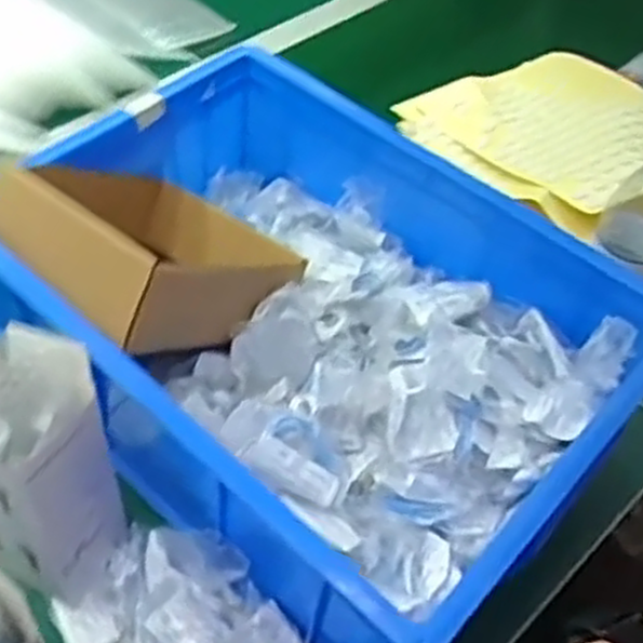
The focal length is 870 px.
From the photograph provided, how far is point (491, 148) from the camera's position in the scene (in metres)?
0.863

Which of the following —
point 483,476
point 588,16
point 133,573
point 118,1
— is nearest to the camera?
point 133,573

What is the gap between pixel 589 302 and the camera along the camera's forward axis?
0.688 meters

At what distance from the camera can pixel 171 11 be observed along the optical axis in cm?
112.4

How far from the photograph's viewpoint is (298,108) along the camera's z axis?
2.648ft

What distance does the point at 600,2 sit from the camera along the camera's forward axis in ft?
4.388

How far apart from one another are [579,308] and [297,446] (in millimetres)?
247

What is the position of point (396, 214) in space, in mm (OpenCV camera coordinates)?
(67, -97, 785)

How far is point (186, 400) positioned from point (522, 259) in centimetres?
29.7

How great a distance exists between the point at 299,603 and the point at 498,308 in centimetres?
29.6

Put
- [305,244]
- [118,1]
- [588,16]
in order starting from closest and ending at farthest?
1. [305,244]
2. [118,1]
3. [588,16]

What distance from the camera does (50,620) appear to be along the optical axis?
0.619 m

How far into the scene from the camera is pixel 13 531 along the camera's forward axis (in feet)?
1.862

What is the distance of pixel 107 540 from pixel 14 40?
1.834ft

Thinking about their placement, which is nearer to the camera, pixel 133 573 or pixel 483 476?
pixel 133 573

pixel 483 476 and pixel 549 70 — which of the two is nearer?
pixel 483 476

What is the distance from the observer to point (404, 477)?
0.663 m

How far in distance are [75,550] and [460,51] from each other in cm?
98.7

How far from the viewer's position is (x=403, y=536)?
65.7 cm

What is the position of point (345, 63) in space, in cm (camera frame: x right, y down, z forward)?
(3.5, -38.0, 125.4)

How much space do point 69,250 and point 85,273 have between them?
2.3cm

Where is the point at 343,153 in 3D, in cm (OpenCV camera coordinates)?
(2.0, -15.5, 79.5)

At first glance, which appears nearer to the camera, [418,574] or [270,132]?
[418,574]
